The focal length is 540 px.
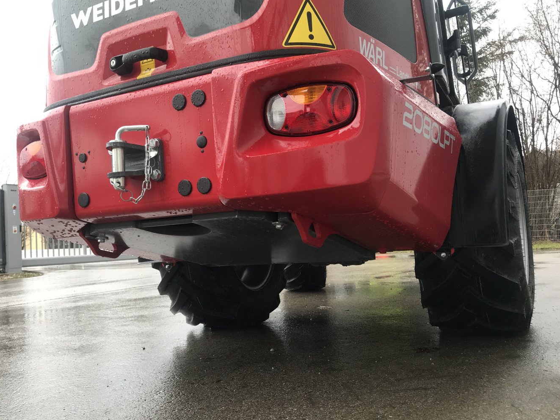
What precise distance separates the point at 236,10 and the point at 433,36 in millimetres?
1208

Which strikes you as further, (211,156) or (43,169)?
(43,169)

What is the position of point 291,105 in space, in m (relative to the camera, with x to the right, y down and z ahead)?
(0.04, -0.39, 2.03)

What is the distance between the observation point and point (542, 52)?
76.8ft

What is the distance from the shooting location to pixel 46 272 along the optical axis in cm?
1162

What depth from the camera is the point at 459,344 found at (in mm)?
3077

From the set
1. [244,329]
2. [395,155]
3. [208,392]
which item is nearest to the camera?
[395,155]

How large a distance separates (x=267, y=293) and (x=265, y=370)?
1.22m

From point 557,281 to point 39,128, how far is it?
600cm

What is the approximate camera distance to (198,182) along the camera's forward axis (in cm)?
221

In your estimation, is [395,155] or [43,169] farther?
[43,169]

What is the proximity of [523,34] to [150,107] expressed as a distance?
24771 millimetres

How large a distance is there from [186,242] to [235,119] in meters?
0.91

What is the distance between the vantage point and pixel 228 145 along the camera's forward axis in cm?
207

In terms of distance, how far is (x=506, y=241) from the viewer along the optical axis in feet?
8.15

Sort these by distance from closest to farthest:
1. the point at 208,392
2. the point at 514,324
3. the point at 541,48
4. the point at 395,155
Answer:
the point at 395,155 → the point at 208,392 → the point at 514,324 → the point at 541,48

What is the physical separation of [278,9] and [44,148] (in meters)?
1.32

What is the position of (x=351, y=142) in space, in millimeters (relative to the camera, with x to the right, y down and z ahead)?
(249, -236, 1894)

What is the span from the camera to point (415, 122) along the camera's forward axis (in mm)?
2177

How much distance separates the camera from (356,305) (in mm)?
5001

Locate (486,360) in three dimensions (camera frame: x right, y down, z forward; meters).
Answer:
(1.04, 0.76, 2.72)

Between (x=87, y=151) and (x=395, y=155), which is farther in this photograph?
(x=87, y=151)

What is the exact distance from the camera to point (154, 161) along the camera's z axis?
2280 mm
